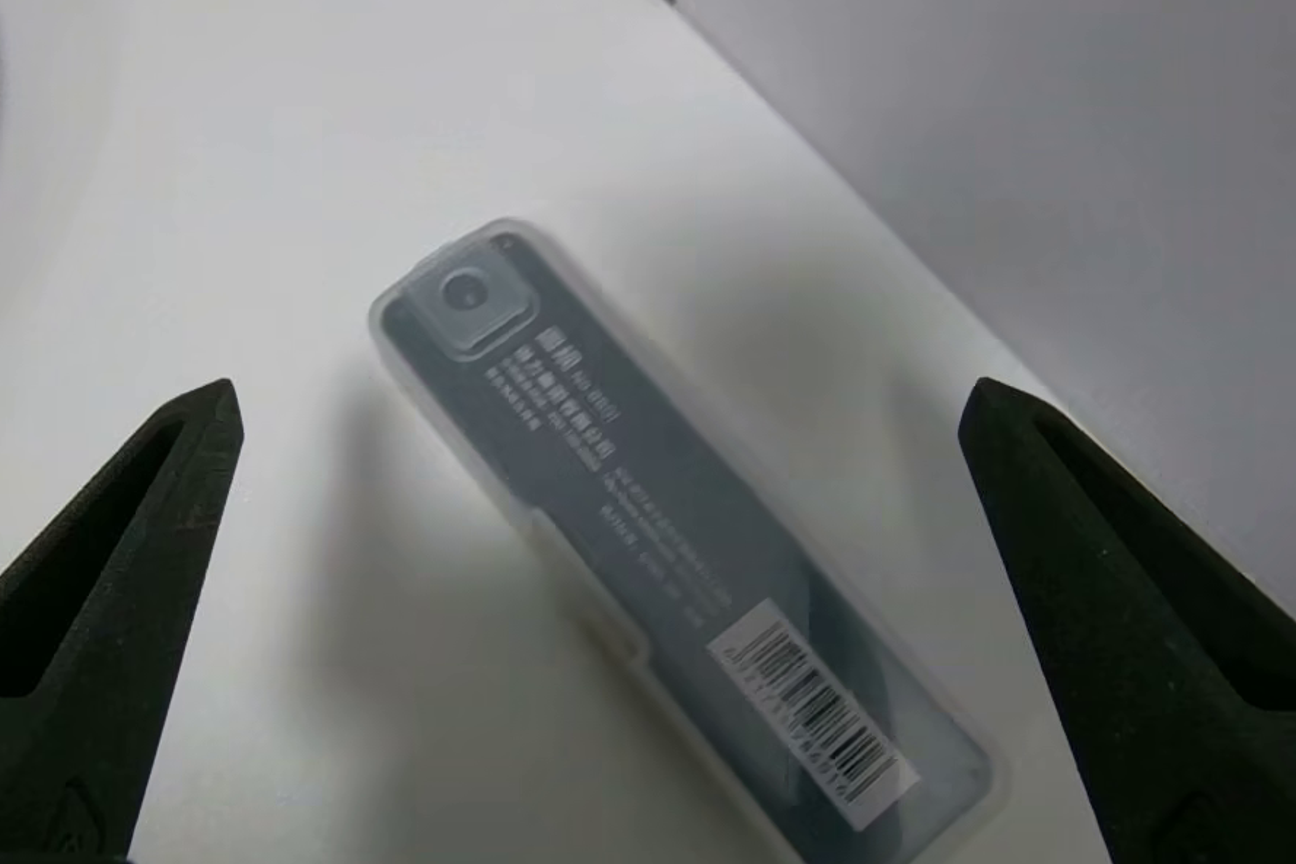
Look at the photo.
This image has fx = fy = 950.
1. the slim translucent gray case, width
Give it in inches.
About 1.2 inches
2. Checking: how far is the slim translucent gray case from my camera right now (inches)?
About 5.5 inches
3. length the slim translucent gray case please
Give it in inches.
About 4.7 inches
